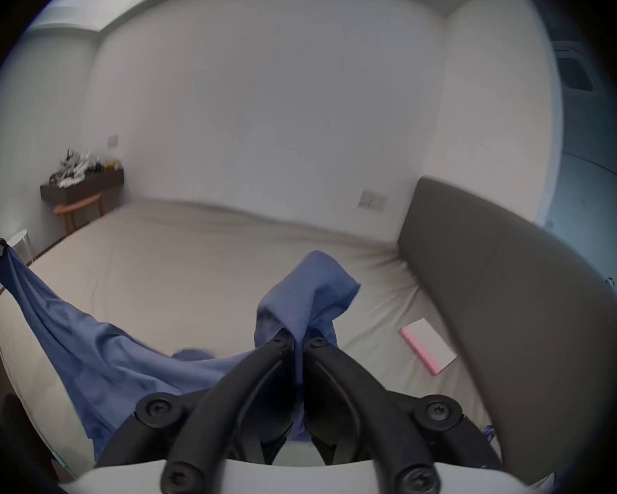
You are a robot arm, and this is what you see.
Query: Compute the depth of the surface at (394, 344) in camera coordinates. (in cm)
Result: I'd say 55.2 centimetres.
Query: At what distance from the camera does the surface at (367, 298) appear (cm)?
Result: Close to 74.2 centimetres.
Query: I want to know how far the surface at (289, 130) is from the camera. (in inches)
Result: Roughly 39.7 inches from the viewpoint.
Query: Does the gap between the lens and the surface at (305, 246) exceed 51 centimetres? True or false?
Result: true
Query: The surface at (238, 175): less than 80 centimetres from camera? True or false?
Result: false
